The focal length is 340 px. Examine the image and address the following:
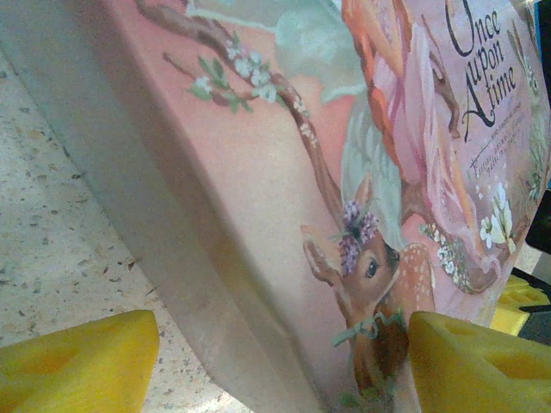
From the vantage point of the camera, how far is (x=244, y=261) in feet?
0.206

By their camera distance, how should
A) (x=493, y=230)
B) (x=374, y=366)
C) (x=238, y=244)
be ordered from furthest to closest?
(x=493, y=230) > (x=374, y=366) > (x=238, y=244)

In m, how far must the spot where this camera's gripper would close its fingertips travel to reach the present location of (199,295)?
0.024

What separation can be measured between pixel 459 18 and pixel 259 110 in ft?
0.351

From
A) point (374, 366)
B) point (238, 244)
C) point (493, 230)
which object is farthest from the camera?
point (493, 230)

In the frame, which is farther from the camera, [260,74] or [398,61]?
[398,61]

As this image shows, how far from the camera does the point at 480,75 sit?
5.39 inches

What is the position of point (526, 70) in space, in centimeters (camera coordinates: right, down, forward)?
(13.2, -7.2, 17.4)

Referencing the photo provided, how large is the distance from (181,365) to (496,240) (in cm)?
14.4

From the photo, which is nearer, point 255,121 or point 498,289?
point 255,121

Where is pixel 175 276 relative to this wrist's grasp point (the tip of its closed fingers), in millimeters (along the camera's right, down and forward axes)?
(-31, -13, 8)

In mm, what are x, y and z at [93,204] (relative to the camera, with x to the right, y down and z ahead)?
(-67, -1, 122)

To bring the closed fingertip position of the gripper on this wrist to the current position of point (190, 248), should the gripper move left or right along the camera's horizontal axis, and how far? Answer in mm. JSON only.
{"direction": "left", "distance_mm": 21}

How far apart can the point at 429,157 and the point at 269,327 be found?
74 mm

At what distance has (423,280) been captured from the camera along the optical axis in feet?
0.329

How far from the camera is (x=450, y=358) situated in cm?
7.0

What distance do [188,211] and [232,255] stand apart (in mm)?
13

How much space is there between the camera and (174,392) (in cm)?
13.7

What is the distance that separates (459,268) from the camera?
0.117 meters

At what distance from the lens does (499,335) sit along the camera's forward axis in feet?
0.244

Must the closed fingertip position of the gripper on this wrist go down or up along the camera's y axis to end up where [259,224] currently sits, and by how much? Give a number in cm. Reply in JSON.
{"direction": "up", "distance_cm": 3.1}

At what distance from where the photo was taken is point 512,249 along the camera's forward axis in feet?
0.505

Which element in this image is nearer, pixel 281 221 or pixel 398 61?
pixel 281 221

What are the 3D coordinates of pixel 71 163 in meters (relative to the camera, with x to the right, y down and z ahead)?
(-0.072, -0.015, 0.118)

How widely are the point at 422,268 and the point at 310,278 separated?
0.156 feet

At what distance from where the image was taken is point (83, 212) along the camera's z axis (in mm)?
120

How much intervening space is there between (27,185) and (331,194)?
0.101m
